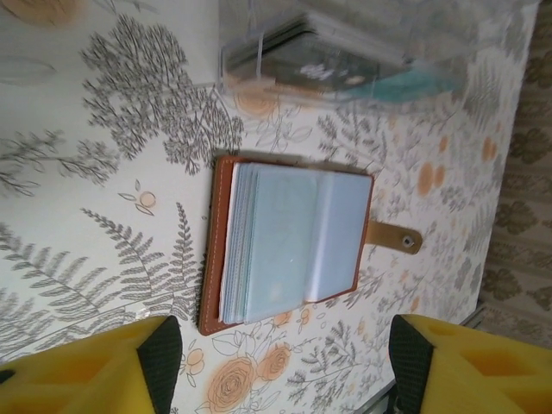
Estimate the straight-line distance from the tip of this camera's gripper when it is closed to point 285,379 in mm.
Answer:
197

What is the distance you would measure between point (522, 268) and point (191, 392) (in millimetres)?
688

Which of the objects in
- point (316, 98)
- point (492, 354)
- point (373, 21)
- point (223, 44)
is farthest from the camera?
point (373, 21)

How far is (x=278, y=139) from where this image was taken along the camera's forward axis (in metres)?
0.212

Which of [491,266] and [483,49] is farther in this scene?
[491,266]

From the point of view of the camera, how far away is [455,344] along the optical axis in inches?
2.78

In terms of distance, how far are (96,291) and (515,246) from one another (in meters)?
0.742

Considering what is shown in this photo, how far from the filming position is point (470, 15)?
0.383 metres

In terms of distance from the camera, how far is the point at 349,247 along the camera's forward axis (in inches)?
10.72

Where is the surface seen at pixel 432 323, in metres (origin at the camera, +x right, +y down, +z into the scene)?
(0.038, 0.028, 0.082)

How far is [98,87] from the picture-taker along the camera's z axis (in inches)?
5.39

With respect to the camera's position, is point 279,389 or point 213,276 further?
point 279,389

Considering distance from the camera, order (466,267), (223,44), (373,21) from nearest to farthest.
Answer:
(223,44)
(373,21)
(466,267)

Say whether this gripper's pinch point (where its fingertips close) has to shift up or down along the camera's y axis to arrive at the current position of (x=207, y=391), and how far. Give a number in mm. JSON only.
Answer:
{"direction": "down", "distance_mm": 81}

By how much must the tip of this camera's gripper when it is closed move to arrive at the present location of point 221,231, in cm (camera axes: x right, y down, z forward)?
(-3.4, -2.1, 9.2)

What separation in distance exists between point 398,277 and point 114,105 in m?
0.332

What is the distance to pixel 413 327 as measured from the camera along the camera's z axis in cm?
7.9

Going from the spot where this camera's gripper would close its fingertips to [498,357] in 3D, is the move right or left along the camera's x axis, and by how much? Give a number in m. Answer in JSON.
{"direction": "right", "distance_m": 0.044}

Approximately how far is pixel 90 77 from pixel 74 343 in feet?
0.351

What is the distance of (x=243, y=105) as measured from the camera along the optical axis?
0.188m

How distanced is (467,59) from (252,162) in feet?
1.161

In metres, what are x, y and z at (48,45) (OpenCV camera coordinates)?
(-0.085, -0.060, 0.123)

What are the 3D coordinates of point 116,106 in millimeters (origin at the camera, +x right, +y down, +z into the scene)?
(-70, -43, 143)

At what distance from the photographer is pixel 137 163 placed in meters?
0.153

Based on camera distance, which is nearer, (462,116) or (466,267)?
(462,116)

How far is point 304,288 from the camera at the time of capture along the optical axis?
0.240 metres

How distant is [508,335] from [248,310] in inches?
27.35
